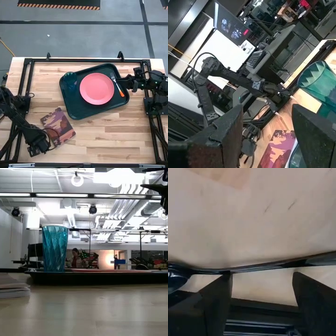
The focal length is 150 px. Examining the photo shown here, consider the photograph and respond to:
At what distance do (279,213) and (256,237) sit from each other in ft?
0.056

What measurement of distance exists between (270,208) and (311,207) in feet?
0.058

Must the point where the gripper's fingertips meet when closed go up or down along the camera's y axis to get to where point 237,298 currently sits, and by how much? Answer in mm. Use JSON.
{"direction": "down", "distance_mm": 22}

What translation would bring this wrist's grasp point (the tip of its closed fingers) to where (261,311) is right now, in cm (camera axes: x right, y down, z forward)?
(0.0, 3.7, 3.3)

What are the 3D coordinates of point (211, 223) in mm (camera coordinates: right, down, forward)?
(-18, -12, 66)

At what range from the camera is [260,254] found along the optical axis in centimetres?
8.8

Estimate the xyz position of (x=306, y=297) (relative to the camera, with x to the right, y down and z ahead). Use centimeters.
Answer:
(3.1, 2.6, 8.7)

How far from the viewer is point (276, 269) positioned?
0.102 metres

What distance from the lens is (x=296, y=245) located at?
8.4cm

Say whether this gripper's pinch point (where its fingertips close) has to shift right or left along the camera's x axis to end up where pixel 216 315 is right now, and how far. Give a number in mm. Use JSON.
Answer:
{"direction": "left", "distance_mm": 26}

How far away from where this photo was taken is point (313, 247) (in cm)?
8.7

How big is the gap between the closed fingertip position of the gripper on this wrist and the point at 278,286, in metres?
0.021

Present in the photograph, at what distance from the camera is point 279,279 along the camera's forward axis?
11.5 centimetres

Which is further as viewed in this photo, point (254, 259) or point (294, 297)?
point (294, 297)

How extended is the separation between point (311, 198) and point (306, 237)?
2.4 cm

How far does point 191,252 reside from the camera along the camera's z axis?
81 millimetres

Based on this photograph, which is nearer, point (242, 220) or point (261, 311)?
point (242, 220)

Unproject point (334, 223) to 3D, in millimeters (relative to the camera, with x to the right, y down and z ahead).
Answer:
(40, -14, 73)

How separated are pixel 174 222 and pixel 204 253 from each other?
0.024m

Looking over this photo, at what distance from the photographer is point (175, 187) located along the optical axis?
0.054 metres

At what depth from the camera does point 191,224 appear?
65 mm

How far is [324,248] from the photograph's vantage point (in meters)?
0.088

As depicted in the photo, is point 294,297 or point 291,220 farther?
point 294,297

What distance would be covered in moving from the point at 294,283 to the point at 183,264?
0.241ft

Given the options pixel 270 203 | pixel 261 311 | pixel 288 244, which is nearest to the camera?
pixel 270 203

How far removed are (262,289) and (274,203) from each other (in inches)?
3.20

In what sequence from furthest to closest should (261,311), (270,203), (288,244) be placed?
(261,311)
(288,244)
(270,203)
